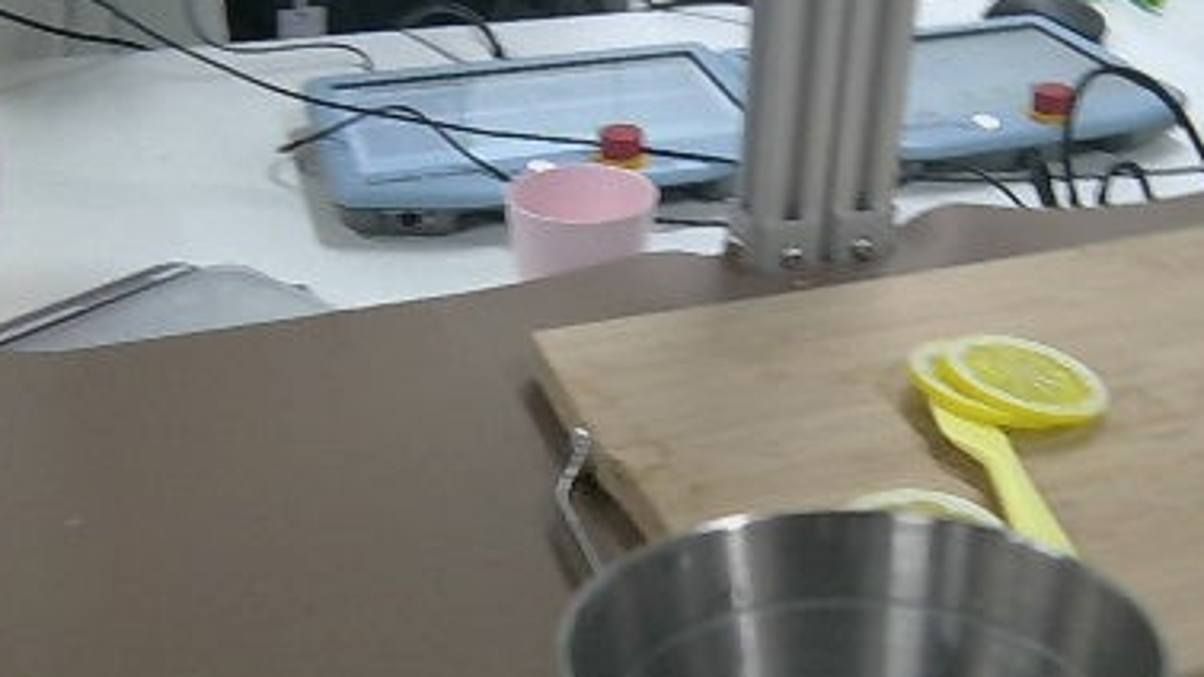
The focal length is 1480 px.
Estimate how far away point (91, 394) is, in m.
0.53
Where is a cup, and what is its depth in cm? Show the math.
Location: (582, 212)
Endpoints: (508, 229), (655, 196)
Size in pixels = sqrt((655 - 508)**2 + (229 - 196)**2) = 151 px
True size ~ 7.7 cm
Distance from the camera = focal length * true size / size in pixels = 1480 * 7.7 / 151 = 75.5 cm
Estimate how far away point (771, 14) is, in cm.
57.4
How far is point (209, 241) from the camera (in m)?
0.87
